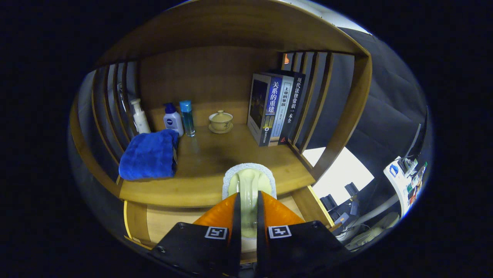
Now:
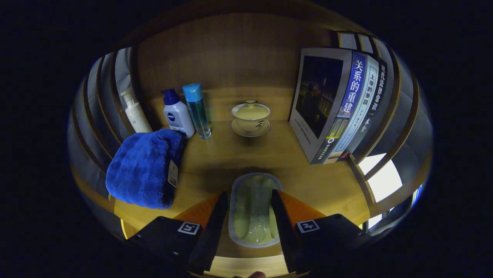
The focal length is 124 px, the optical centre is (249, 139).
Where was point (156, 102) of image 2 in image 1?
[155, 111]
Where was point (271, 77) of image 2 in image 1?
[234, 95]
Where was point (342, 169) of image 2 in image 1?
[283, 149]
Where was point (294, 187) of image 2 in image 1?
[249, 157]
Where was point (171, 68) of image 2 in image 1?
[167, 86]
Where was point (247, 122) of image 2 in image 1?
[218, 123]
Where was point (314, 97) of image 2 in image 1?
[257, 105]
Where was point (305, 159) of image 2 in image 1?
[256, 144]
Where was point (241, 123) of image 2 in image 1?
[214, 125]
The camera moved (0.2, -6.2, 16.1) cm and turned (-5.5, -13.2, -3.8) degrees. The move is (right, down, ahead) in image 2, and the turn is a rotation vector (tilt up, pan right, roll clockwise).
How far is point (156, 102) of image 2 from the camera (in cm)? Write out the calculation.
Match in image 1: (155, 111)
Lens distortion: too large to triangulate
Depth by eye: about 29.4 cm
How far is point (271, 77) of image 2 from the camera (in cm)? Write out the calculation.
Match in image 1: (234, 95)
Lens distortion: too large to triangulate
Depth by eye: about 27.9 cm
